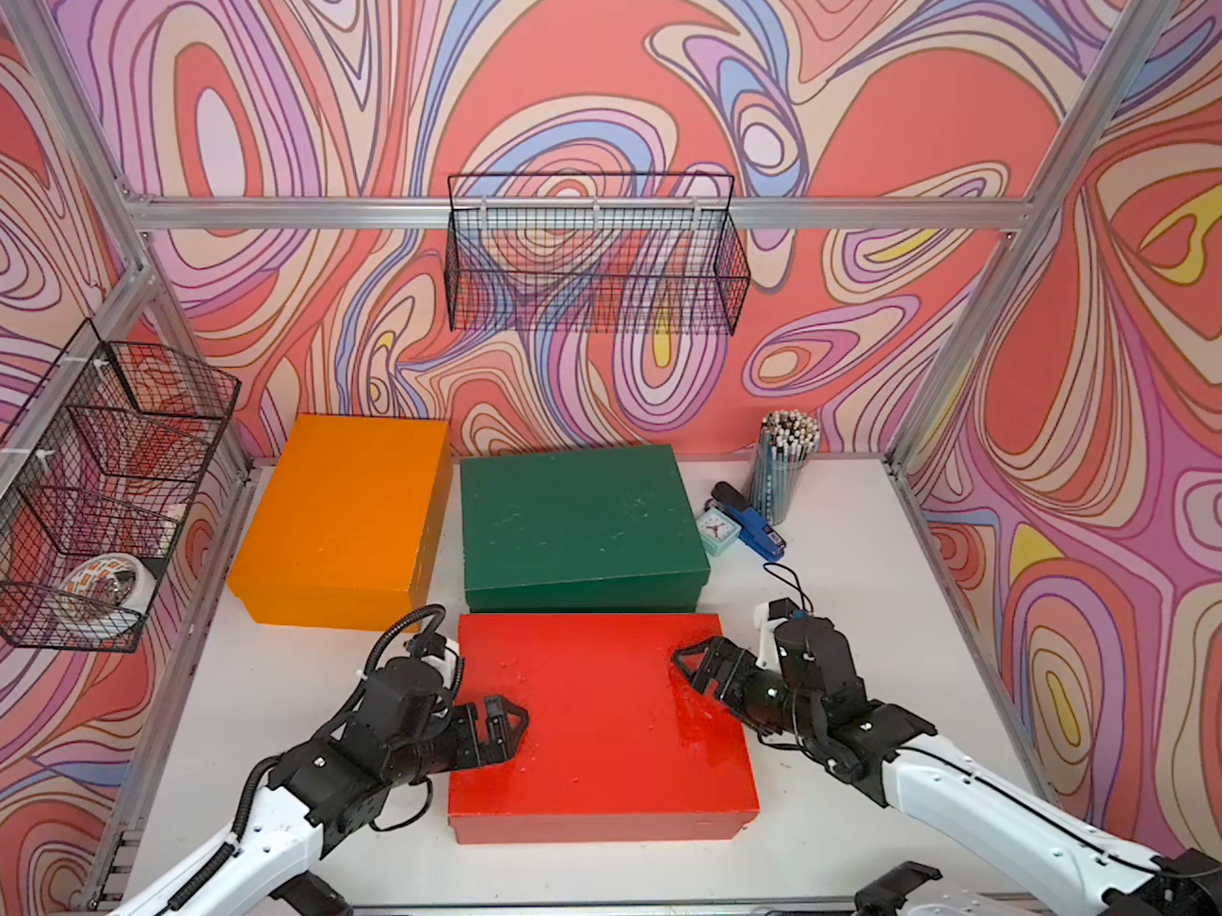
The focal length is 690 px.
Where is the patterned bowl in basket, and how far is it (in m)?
(101, 599), 0.706 m
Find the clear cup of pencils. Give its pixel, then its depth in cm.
(788, 438), 100.7 cm
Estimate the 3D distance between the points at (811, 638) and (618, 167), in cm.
64.3
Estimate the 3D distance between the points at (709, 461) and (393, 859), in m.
0.794
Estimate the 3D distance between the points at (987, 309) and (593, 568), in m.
0.691
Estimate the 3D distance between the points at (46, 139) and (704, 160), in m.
0.786
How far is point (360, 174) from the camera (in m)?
0.898
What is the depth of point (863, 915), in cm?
67.1
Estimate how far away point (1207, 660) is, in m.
0.689
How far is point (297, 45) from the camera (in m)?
0.787
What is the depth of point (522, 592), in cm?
92.5
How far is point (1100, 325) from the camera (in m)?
0.818
